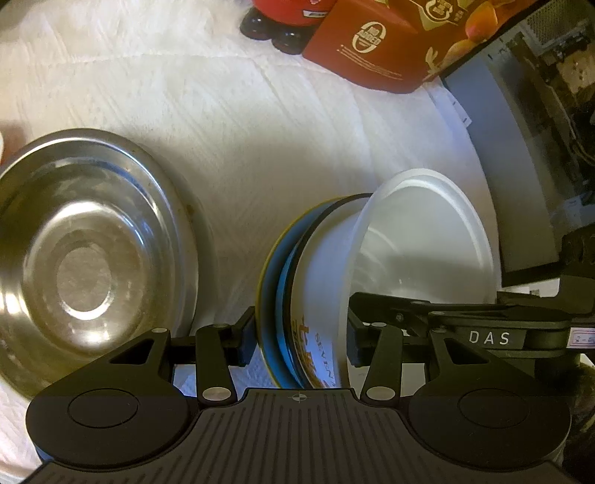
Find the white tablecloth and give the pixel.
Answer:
(260, 149)

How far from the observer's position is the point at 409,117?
33.8cm

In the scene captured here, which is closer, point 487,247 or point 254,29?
point 487,247

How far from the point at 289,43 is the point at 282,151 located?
0.155 metres

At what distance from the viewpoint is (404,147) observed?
0.317 metres

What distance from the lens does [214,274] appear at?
0.202 meters

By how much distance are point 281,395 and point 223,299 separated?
14.9 centimetres

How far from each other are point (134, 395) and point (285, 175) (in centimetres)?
21.7

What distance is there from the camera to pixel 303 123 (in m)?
0.264

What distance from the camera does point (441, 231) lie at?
0.521 feet

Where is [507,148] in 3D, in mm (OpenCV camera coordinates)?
(292, -133, 289)

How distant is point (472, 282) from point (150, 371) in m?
0.185

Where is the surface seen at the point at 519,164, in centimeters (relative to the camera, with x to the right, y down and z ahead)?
(29.9, -10.7, 27.6)

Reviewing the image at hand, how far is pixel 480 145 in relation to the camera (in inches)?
12.90

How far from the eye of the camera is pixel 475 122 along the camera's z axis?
0.330 m

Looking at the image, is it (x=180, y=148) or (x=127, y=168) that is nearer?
(x=127, y=168)

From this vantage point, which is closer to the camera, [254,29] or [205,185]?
[205,185]

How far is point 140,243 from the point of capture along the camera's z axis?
0.585 feet
